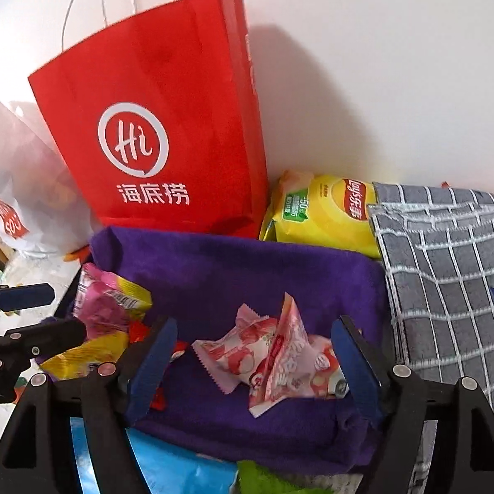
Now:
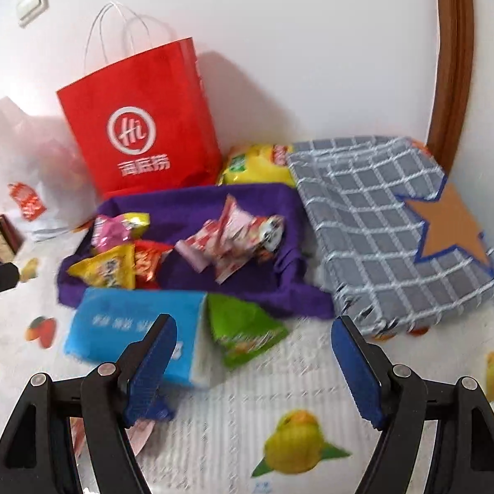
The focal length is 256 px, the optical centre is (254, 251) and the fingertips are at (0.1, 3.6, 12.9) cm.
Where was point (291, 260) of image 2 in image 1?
[362, 424]
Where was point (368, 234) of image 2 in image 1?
[460, 362]
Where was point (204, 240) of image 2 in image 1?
[236, 357]
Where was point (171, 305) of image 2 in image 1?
[187, 484]
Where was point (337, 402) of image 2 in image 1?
out of view
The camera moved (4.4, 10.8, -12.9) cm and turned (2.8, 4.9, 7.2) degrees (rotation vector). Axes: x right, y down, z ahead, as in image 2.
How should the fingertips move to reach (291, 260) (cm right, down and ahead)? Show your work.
Match in image 1: (362, 424)
Lens distortion: too large to triangulate
Depth ≈ 27.5 cm
Right of the camera = (x - centre x) · depth / focal length = (291 - 254) · 27.5 / 256 = 4.0 cm
Down from the camera = (y - centre y) · depth / focal length = (260 - 251) · 27.5 / 256 = 1.0 cm
From the fingertips = (right, down, depth) - fingertips = (4.0, 1.0, 27.5) - (0.1, 3.6, 12.9) = (3.9, -2.6, 14.6) cm
Between the fingers? no
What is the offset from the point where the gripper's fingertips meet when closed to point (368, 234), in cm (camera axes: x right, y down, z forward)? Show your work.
Match in image 1: (460, 362)
Lens distortion: too large to triangulate
Depth ≈ 30.1 cm
Right of the camera ≈ 14.4 cm
Down from the camera ≈ -2.2 cm
From the fingertips = (right, down, depth) - fingertips = (14.4, -2.2, 30.1) - (0.1, 3.6, 12.9) = (14.3, -5.8, 17.2) cm
Between the fingers? no
